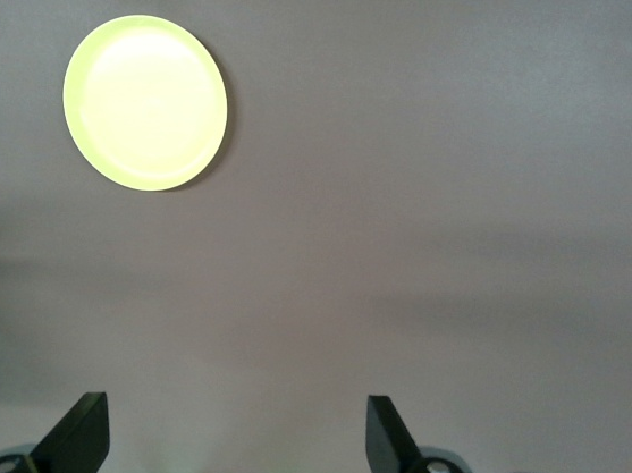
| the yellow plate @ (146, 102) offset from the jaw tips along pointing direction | 354 millimetres |
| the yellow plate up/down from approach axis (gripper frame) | 183 millimetres up |
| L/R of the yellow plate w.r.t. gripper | Left |
